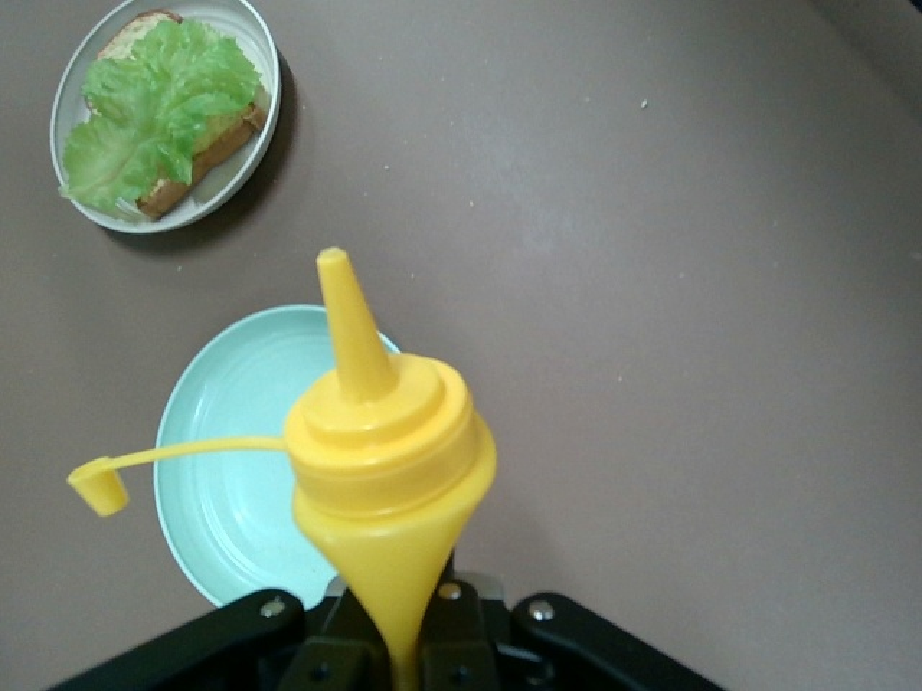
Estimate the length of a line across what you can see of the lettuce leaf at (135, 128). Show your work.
Actual span ≈ 16.3 cm
Opposite edges: (79, 202), (213, 29)
Span in pixels = √((213 − 79)² + (202 − 29)²) = 219 px
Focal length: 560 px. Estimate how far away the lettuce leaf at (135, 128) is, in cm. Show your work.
Distance = focal length × actual span / span in pixels = 560 × 16.3 / 219 = 41.7 cm
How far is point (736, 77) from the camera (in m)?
0.341
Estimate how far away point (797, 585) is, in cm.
29.4
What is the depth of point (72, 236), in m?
0.450
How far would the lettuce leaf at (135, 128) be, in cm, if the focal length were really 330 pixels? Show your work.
Distance = focal length × actual span / span in pixels = 330 × 16.3 / 219 = 24.6 cm
